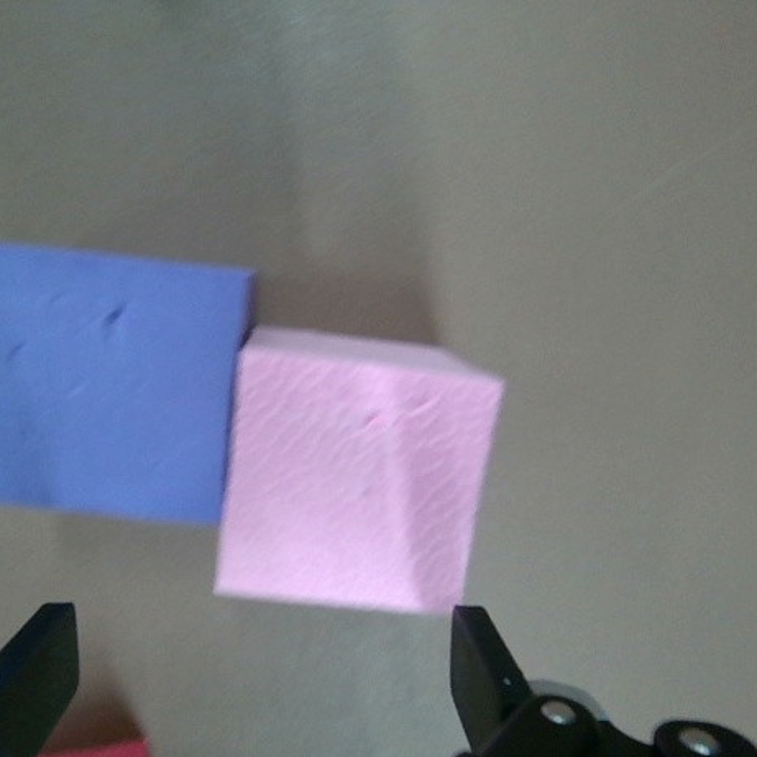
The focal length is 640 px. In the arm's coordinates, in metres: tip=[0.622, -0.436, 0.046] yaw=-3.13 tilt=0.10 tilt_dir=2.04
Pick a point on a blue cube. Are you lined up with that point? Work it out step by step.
Blue cube: pixel (104, 381)
Going straight down, the gripper lands at: (266, 555)
Error right in the picture: about -0.034 m
Error up in the picture: about 0.069 m
Picture right, in the arm's axes = (cos(yaw), sin(yaw)) = (cos(-3.13), sin(-3.13)) = (-1.000, -0.012)
Picture up, in the arm's axes = (-sin(yaw), cos(yaw)) = (0.012, -1.000)
Move = error right * picture right + error up * picture up = -0.034 * (-1.000, -0.012) + 0.069 * (0.012, -1.000) = (0.035, -0.069) m
Goal = tip + move = (0.622, -0.436) + (0.035, -0.069) = (0.657, -0.505) m
Length of the move = sqrt(0.035^2 + (-0.069)^2) = 0.077 m
Lined up (within 0.02 m)? 0.077 >= 0.02, so no
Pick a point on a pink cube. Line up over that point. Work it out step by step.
Pink cube: pixel (355, 472)
Going straight down, the gripper lands at: (266, 555)
Error right in the picture: about 0.023 m
Error up in the picture: about 0.047 m
Picture right, in the arm's axes = (cos(yaw), sin(yaw)) = (cos(-3.13), sin(-3.13)) = (-1.000, -0.012)
Picture up, in the arm's axes = (-sin(yaw), cos(yaw)) = (0.012, -1.000)
Move = error right * picture right + error up * picture up = 0.023 * (-1.000, -0.012) + 0.047 * (0.012, -1.000) = (-0.022, -0.047) m
Goal = tip + move = (0.622, -0.436) + (-0.022, -0.047) = (0.600, -0.483) m
Length of the move = sqrt((-0.022)^2 + (-0.047)^2) = 0.052 m
Lined up to begin with (within 0.02 m)? 0.052 >= 0.02, so no
